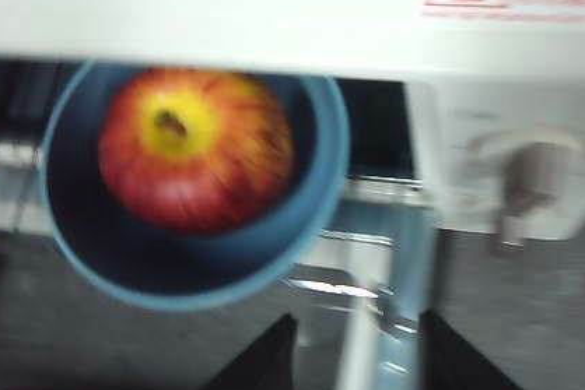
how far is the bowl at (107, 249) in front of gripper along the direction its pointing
About 12 centimeters along the axis.

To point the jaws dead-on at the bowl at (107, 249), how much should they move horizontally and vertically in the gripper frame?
It's 10 centimeters to the left and 4 centimeters down.

